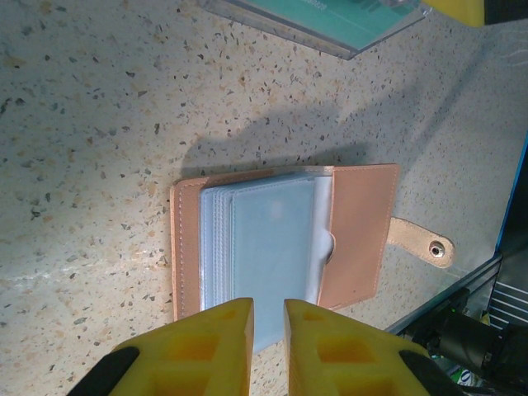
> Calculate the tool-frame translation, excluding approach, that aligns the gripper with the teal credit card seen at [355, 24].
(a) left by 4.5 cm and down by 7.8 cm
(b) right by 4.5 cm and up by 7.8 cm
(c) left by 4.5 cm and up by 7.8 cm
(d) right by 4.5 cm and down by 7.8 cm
b
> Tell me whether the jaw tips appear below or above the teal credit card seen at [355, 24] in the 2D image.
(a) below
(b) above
a
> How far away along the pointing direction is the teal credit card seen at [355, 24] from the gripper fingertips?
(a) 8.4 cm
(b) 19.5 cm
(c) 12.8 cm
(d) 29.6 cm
c
